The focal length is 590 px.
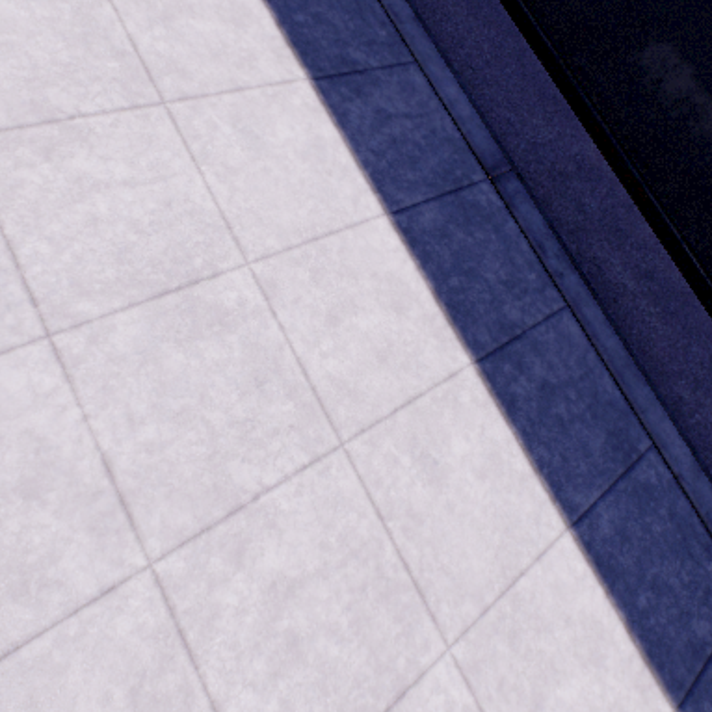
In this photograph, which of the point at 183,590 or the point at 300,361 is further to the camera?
the point at 300,361

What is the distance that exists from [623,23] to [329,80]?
209 cm

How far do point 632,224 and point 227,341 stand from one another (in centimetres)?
490

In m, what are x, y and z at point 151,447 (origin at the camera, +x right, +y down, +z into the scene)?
(-1.08, 0.46, 3.11)

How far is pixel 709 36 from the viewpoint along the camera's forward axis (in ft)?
11.7

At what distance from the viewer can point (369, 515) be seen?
11.9ft

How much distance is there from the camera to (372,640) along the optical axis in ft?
11.3

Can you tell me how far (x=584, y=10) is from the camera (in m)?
3.96

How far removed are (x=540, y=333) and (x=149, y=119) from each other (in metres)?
3.31

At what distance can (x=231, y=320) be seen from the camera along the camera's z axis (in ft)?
11.6

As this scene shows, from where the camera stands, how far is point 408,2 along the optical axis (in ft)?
18.5

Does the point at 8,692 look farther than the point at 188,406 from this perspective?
No

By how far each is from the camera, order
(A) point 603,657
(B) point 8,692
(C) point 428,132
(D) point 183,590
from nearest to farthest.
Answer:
(B) point 8,692, (D) point 183,590, (A) point 603,657, (C) point 428,132

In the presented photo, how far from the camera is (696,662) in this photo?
460cm

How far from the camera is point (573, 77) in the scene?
4.21m

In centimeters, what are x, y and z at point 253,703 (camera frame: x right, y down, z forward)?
(-51, 163, 306)

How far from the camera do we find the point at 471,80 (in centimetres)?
586

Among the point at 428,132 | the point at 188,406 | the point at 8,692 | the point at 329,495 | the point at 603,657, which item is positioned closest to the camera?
the point at 8,692

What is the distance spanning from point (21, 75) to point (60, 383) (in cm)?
193

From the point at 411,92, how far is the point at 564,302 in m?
2.20

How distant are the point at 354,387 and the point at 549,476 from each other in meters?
1.60

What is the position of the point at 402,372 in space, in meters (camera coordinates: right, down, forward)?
(0.29, 0.08, 4.05)

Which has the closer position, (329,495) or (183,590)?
(183,590)
